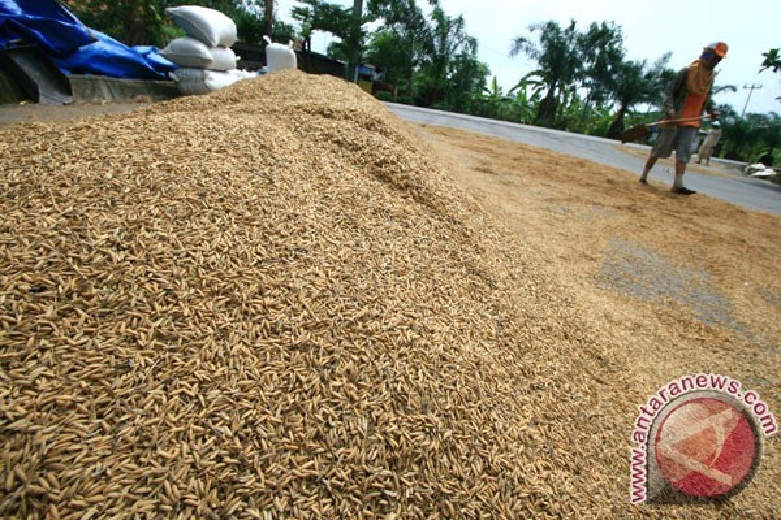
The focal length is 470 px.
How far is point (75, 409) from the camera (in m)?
1.462
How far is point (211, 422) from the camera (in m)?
1.513
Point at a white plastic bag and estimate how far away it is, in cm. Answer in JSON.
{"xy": [205, 79], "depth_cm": 470.5}
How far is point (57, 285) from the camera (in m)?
1.603
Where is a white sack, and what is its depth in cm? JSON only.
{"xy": [198, 54], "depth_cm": 457.3}
